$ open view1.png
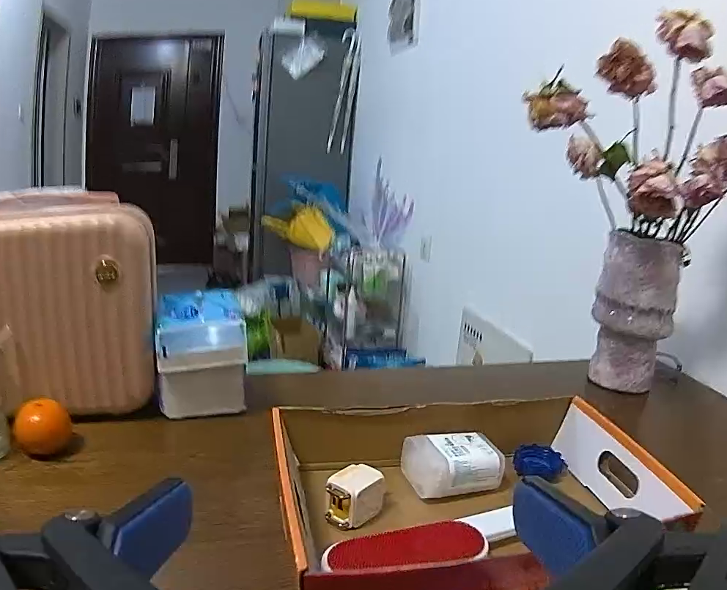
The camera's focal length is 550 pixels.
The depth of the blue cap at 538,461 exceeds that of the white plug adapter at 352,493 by 98 mm.
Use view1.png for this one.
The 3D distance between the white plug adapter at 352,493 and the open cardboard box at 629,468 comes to 264 mm.
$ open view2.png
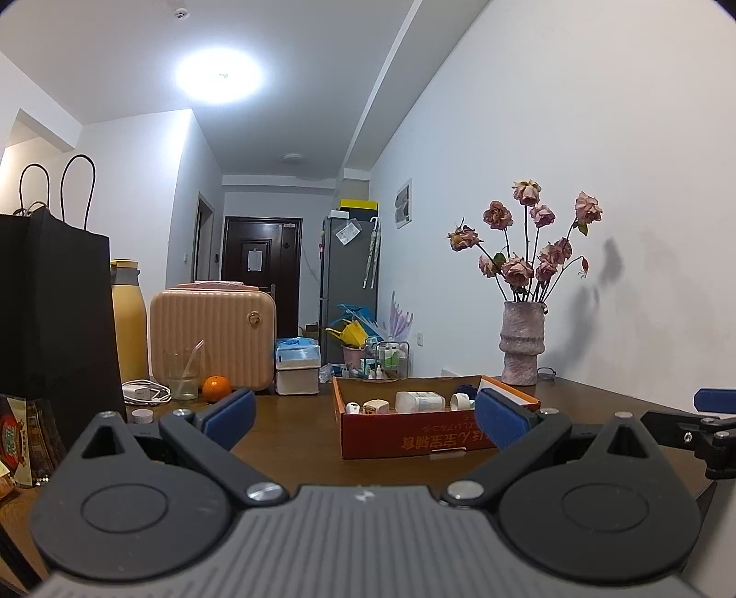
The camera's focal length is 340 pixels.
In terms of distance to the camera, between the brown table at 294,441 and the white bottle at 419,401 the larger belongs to the white bottle.
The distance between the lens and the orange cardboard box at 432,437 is 468 mm.
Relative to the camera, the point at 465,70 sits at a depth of 1574 mm.
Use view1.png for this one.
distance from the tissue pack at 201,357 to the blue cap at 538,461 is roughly 374 mm
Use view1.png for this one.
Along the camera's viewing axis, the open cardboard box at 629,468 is 455 mm out.
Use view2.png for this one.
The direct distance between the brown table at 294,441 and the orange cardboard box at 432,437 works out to 214 mm.
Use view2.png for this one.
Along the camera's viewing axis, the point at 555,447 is 76 mm out.
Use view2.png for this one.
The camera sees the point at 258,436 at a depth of 512 mm.
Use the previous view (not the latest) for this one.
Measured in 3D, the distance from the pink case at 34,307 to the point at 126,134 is 4402 mm.
